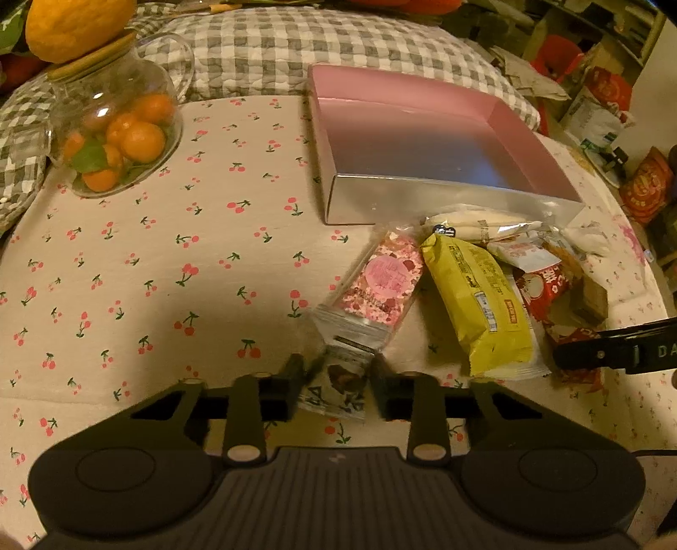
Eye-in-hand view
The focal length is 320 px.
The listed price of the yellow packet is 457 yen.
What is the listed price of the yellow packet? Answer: 457 yen
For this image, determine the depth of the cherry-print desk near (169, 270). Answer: 194 mm
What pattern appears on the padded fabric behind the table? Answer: A checked gingham pattern
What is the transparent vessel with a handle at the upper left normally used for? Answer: Holding and pouring drinks
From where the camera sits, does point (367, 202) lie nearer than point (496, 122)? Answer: yep
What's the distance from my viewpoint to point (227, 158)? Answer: 251 mm
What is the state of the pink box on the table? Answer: The pink box is open and appears empty.
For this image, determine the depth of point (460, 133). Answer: 323 mm
